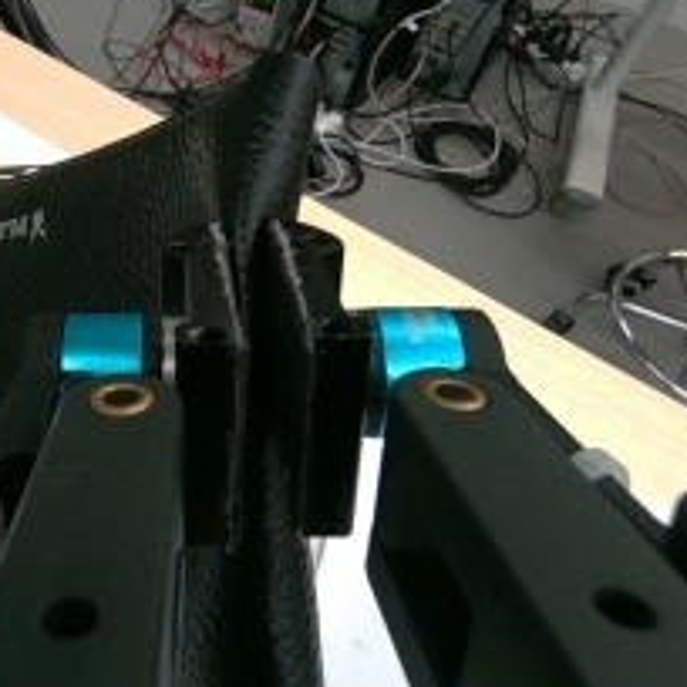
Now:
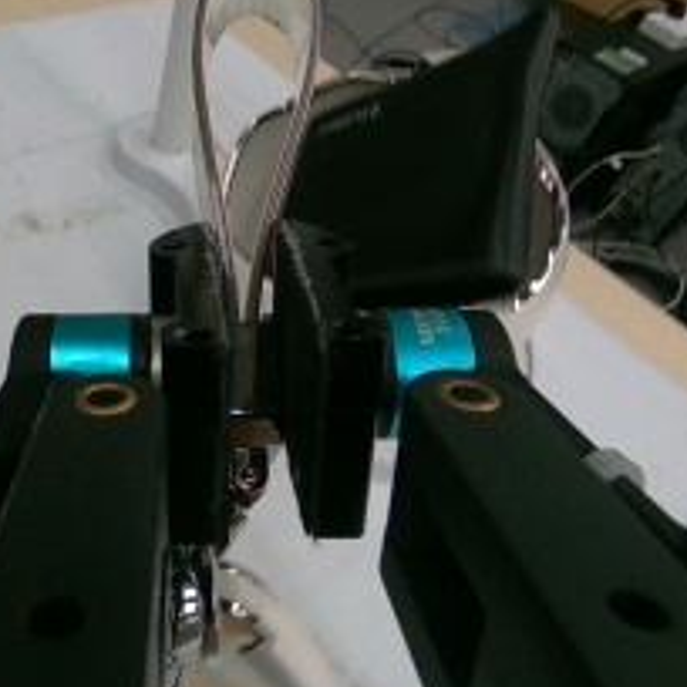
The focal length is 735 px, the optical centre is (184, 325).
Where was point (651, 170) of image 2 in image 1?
[447, 22]
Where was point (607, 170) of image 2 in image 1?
[405, 33]
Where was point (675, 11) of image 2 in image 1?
out of view
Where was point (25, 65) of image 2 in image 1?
out of view
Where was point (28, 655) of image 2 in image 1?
on the gripper
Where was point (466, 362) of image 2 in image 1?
on the gripper
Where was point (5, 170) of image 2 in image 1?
out of view
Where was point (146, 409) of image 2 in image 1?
on the gripper
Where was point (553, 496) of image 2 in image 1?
on the gripper
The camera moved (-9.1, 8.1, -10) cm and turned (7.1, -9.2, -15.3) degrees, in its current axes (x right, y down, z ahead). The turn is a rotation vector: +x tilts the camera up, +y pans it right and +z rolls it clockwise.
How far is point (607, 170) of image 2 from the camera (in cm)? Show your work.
In image 1: (405, 33)
Lens distortion: small
Without the rotation = (405, 33) rotated by (-7.1, 9.2, 15.3) degrees = (591, 202)
Disparity in y = 202 - 170 = 32 px
Pixels from centre = 202 - 325 = -123 px
Depth = (focal length * move down - pixels from centre * move ahead) / disparity = (735 * 8.1 - (-123) * (-10)) / 32 = (5953.5 - 1230) / 32 = 4723.5 / 32 = 147.6 cm
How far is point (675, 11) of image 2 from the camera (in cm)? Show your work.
In image 1: out of view, so can't triangulate
Estimated depth: about 143.4 cm
